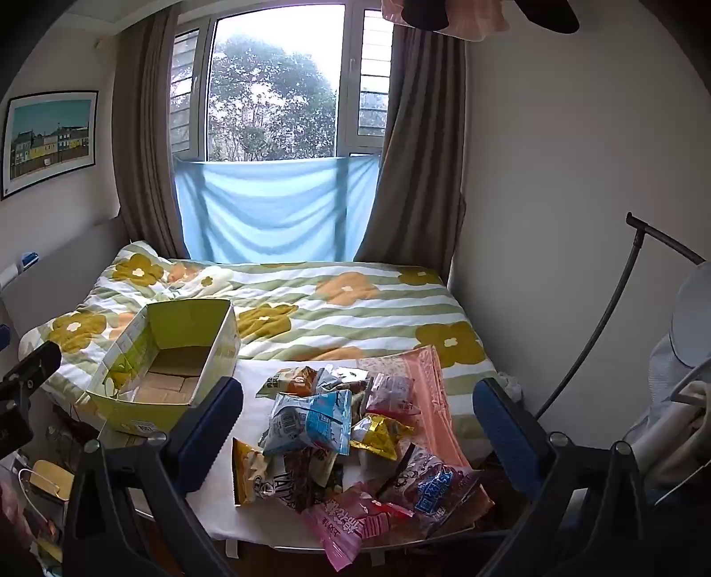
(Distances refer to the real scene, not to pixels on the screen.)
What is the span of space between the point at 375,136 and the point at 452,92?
0.546 m

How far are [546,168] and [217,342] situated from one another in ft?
3.537

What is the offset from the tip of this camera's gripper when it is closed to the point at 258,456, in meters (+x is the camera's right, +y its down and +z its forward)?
(-0.131, 0.169, 0.179)

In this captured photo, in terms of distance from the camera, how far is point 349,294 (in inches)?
48.01

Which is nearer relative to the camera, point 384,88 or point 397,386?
point 397,386

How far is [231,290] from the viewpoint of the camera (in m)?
1.211

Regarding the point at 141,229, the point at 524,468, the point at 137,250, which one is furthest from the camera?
the point at 141,229

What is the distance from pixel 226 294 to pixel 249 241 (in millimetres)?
593

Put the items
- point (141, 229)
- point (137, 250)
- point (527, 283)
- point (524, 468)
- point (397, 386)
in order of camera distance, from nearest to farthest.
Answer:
point (524, 468)
point (397, 386)
point (527, 283)
point (137, 250)
point (141, 229)

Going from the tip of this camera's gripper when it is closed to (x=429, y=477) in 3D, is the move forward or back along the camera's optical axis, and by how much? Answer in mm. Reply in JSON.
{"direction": "forward", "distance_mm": 167}

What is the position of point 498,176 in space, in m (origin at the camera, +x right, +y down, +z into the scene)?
(0.630, -0.559, 0.986)

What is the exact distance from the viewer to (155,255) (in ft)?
4.140

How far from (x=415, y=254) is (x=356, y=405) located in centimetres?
129.5

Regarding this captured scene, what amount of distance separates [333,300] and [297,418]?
2.852 ft

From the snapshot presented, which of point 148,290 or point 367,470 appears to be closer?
point 367,470

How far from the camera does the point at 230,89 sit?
45.40 inches

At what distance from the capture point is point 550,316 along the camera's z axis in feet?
2.397

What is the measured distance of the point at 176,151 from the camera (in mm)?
1288

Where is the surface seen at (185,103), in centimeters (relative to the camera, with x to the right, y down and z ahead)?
(-109.8, -129.2, 112.6)

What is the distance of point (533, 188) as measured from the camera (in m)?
0.772

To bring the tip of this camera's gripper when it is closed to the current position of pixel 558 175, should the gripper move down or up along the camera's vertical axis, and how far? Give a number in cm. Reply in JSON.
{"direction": "up", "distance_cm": 45.4}

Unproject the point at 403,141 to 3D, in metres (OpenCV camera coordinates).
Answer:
(0.245, -0.828, 1.200)

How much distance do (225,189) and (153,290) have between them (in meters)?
0.774

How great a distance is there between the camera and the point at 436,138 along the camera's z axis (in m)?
1.222

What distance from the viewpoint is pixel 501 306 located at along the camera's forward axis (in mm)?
1039

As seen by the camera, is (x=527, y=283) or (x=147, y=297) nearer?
(x=527, y=283)

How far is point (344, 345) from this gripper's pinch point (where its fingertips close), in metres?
0.804
